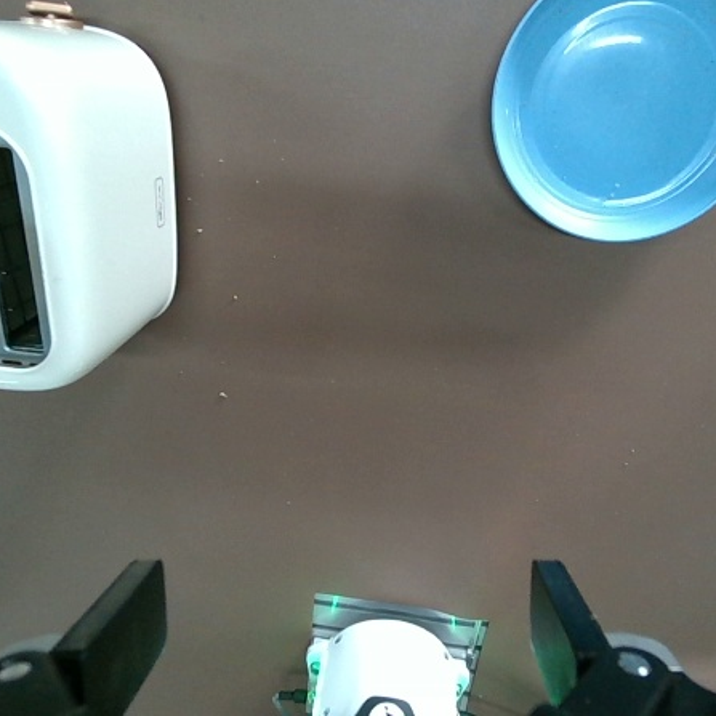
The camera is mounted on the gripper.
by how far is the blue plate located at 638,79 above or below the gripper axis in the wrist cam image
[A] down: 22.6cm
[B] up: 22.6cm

B

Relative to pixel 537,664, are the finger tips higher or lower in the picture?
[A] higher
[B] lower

A

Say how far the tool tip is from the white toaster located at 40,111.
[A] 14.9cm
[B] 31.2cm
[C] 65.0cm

B

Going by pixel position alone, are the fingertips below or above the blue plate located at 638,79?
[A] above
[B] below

B

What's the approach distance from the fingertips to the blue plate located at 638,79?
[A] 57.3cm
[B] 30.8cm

B

